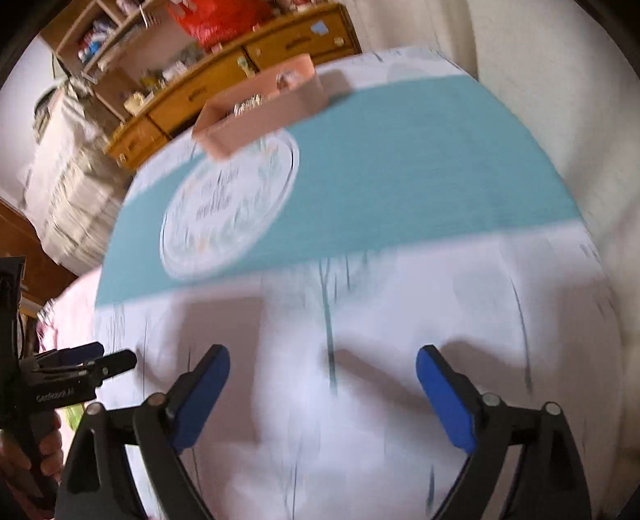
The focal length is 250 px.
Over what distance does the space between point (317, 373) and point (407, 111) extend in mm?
249

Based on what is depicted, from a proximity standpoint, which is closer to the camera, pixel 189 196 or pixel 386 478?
pixel 386 478

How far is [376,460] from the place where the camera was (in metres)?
0.107

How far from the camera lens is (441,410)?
7.6 cm

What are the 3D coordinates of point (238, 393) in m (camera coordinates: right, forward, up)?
(-0.059, 0.155, -0.095)

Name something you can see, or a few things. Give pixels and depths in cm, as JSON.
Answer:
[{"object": "table", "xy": [404, 168], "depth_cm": 18.2}]

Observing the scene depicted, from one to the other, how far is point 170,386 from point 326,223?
20.2 centimetres

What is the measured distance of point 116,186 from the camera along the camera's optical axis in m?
0.956

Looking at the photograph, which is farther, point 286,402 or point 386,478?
point 286,402

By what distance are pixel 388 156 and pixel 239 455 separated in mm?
264

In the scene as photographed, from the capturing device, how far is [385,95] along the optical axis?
235 millimetres

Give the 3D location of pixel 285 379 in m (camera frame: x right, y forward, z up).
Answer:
(-0.023, 0.148, -0.077)

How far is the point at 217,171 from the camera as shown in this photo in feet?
0.925

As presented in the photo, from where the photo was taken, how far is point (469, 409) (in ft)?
0.197

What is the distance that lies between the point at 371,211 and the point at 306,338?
9.9cm

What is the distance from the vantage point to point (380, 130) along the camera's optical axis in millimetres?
211

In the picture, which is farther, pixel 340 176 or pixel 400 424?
pixel 340 176

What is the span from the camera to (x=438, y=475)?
3.55 inches
